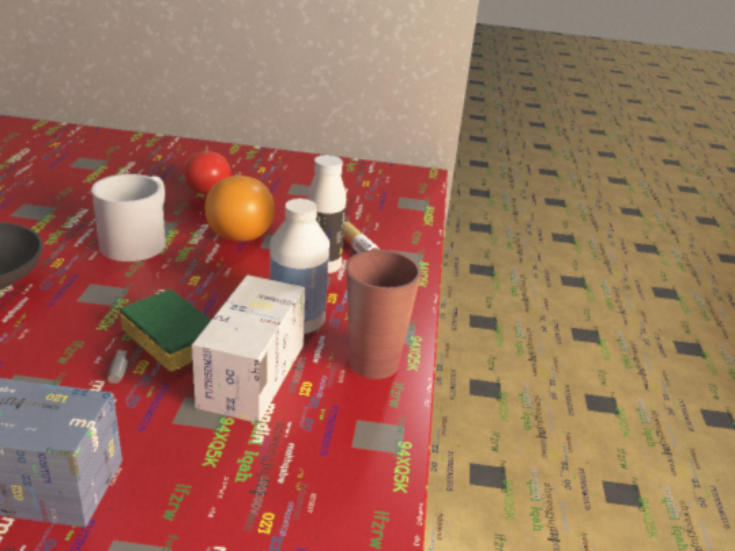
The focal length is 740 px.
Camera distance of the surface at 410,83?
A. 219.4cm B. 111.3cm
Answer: B
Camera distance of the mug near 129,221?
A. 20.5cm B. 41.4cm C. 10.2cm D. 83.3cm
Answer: D
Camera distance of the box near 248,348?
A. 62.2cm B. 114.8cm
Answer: A
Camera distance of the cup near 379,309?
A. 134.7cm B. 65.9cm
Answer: B
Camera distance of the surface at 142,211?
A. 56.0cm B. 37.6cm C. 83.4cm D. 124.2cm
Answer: C
